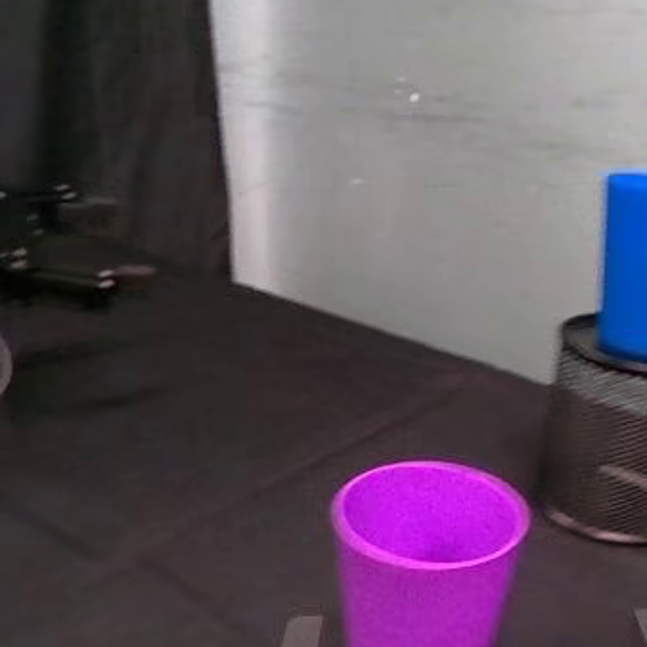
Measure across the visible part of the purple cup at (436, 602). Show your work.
Actual span ≈ 5.3 cm
Opposite edges: (339, 574), (499, 621)
Apparent span = √((499 − 339)² + (621 − 574)²) = 167 px
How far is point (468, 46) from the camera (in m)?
0.863
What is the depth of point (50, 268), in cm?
39.6
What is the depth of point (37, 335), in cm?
58.8
